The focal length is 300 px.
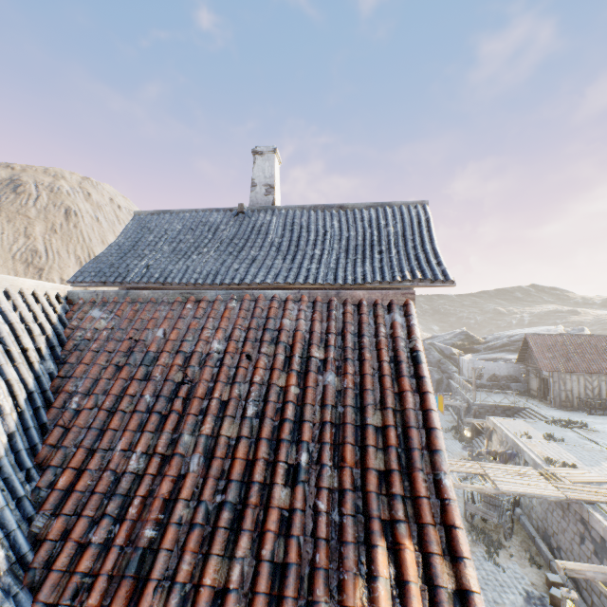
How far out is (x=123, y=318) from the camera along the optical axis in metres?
4.61

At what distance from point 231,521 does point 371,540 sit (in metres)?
1.19

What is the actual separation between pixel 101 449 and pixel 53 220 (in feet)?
265

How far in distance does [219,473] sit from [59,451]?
179 cm

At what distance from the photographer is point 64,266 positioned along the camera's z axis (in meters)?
55.0

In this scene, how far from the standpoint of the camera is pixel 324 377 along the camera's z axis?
3551 mm

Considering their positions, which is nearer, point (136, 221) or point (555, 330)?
point (136, 221)

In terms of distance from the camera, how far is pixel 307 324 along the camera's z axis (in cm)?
417

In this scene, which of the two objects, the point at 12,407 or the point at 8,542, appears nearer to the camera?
the point at 8,542

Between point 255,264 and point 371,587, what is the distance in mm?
7113

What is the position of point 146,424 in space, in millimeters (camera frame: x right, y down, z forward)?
(-1728, 1331, 3342)

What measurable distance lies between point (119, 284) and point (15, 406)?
549 centimetres

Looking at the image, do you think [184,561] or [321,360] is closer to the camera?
[184,561]

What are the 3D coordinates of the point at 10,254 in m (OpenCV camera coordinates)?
(-50.01, -8.35, 51.88)

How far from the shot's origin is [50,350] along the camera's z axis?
4.10m

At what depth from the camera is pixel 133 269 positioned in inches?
333

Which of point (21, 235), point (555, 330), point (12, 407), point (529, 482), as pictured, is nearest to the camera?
point (12, 407)

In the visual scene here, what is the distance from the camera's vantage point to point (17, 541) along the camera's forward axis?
8.43 feet

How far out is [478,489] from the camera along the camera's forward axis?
11.3 m

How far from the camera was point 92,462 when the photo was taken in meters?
3.10

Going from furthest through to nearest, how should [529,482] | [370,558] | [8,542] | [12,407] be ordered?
[529,482] → [12,407] → [8,542] → [370,558]

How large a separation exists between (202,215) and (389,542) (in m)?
10.4

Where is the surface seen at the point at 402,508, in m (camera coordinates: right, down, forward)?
(0.85, 1.75, 2.59)
